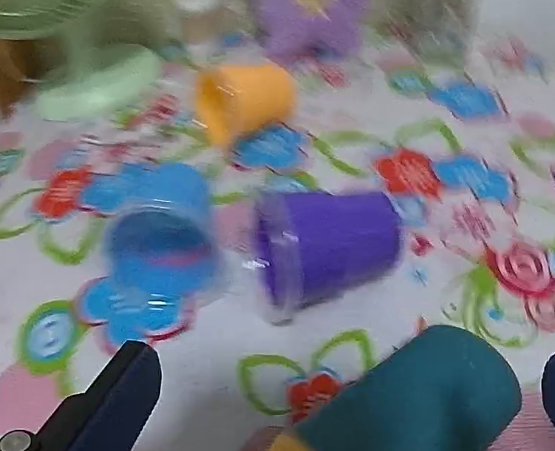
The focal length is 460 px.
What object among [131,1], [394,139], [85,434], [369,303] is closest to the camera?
[85,434]

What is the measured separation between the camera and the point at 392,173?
364mm

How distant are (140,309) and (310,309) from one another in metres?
0.110

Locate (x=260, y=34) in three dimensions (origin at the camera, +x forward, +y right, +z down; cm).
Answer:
(61.0, -3.0, -26.6)

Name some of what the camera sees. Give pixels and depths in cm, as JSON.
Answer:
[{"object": "orange cup", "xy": [243, 99], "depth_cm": 36.6}, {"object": "purple cup", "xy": [326, 249], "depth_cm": 24.0}, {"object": "blue cup", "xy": [164, 242], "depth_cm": 31.2}]

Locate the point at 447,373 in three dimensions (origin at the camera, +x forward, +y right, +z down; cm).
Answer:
(17.7, 6.9, 6.3)

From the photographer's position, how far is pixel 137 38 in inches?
23.45

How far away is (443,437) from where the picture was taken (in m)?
0.157

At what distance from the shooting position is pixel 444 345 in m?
0.191

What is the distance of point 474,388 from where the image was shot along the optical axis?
0.567 feet

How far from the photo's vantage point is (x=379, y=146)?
1.289ft

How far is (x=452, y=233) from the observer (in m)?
0.310

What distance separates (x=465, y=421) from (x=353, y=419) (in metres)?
0.046

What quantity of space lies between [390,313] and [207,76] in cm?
25.8

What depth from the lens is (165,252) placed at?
0.308m

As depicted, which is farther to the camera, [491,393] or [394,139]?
[394,139]

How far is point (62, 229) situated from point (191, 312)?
0.485 feet

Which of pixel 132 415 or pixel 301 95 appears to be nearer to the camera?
pixel 132 415
